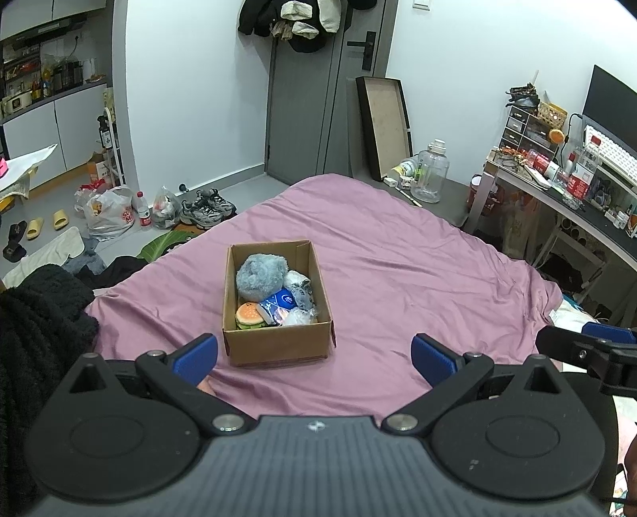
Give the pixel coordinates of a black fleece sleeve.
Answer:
[36, 318]

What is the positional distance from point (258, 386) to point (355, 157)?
878 millimetres

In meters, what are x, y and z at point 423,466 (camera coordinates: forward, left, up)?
(0.045, -0.021, -0.039)

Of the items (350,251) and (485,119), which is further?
(485,119)

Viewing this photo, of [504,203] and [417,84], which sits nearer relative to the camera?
[504,203]

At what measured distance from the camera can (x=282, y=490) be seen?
0.04 metres

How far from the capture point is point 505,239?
3.256 feet

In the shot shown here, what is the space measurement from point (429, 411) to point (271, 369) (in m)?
0.40

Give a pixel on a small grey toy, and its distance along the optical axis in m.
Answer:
[301, 288], 0.512 m

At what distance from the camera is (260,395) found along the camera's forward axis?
38.6 cm

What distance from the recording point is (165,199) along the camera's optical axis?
133.7 centimetres

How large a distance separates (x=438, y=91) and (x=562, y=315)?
3.327 ft

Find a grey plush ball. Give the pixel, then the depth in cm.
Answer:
(261, 276), 48.2 cm

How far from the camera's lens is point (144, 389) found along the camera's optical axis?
0.08 m

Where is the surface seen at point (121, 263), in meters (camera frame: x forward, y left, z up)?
(1.091, 0.840, 0.014)

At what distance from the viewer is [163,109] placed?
1.18 metres

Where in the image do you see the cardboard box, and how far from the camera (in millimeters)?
(279, 306), 486 millimeters

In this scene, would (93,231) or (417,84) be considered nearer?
(417,84)

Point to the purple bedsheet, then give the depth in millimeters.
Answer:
[398,278], 610 millimeters

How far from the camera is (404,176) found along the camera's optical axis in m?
1.05

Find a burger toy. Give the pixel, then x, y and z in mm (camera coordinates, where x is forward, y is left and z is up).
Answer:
[249, 316], at (472, 107, -83)

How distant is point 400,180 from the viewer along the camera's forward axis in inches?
40.90

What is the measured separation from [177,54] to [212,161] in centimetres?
69.2
